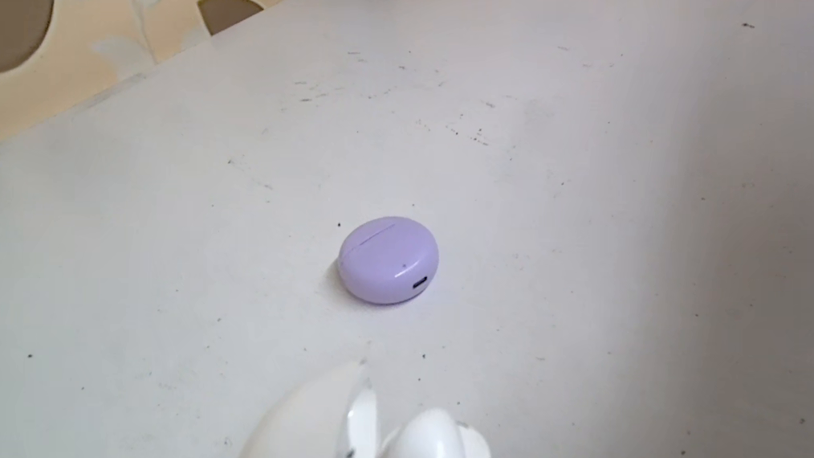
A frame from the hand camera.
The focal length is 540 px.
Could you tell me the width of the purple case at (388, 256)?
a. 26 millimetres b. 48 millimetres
b
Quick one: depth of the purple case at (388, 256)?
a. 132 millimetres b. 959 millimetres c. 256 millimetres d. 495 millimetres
c
